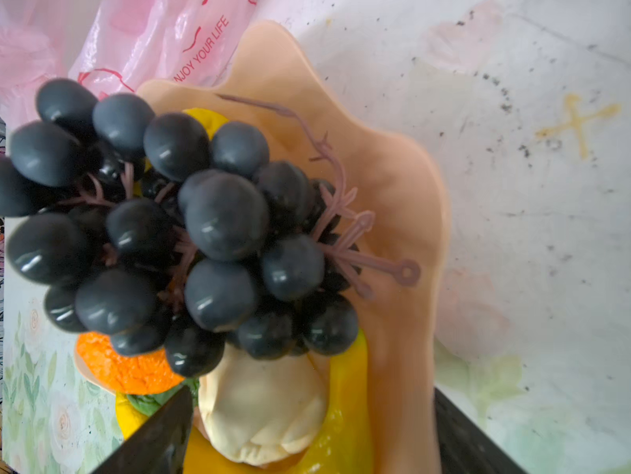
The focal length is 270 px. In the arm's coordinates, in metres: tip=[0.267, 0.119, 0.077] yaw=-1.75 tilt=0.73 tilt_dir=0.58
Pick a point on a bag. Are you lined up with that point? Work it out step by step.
Bag: at (172, 40)
Going straight down, the gripper lands at: (369, 347)
Offset right in the image ~ -0.123 m
Offset up in the image ~ 0.187 m
Image right, in the arm's axes = (cos(yaw), sin(yaw)) = (cos(-1.75), sin(-1.75)) = (-0.178, -0.984)
Image up, in the arm's axes = (-sin(yaw), cos(yaw)) = (0.984, -0.178)
Move = offset right * image right + offset up * image up = -0.123 * (-0.178, -0.984) + 0.187 * (0.984, -0.178) = (0.206, 0.088) m
Goal = tip + move = (0.267, 0.119) + (0.206, 0.088) = (0.473, 0.207) m
Distance to move = sqrt(0.206**2 + 0.088**2) = 0.224 m
Lined up (within 0.02 m)? 0.224 >= 0.02, so no
